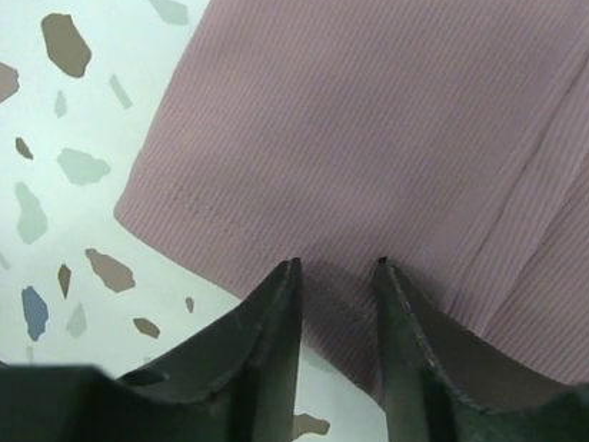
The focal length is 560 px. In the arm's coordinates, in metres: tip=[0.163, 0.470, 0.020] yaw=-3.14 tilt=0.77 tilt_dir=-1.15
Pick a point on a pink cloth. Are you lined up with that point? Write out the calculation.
Pink cloth: at (495, 73)
Spot straight below the gripper: (344, 270)
Error right in the image ≈ 0.038 m
Error up in the image ≈ 0.051 m
Image right, in the arm's axes = (cos(yaw), sin(yaw)) = (cos(-3.14), sin(-3.14)) = (-1.000, -0.002)
Image up, in the arm's axes = (-sin(yaw), cos(yaw)) = (0.002, -1.000)
Move = error right × image right + error up × image up = 0.038 × (-1.000, -0.002) + 0.051 × (0.002, -1.000) = (-0.038, -0.051) m
New position = tip + move = (0.163, 0.470) + (-0.038, -0.051) = (0.125, 0.419) m
Length of the move = √((-0.038)² + (-0.051)²) = 0.064 m
Lined up (within 0.02 m)? 0.064 ≥ 0.02, so no
